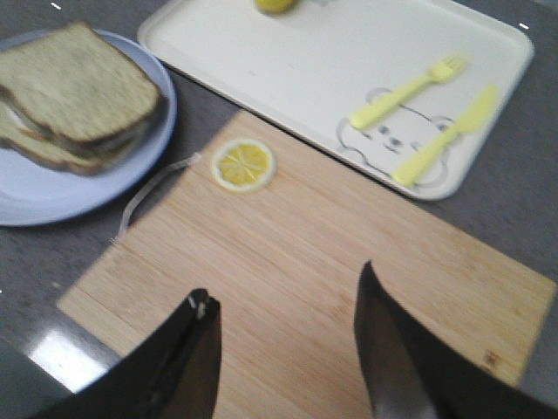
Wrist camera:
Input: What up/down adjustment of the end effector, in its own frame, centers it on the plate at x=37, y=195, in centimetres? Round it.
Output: 6 down
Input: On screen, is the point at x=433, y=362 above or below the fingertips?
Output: below
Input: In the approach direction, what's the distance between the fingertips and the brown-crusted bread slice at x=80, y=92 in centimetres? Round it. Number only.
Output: 29
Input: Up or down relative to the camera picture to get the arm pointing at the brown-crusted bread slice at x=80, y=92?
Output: up
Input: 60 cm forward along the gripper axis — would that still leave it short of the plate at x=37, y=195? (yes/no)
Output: no
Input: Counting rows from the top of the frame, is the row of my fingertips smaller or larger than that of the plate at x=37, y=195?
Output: larger
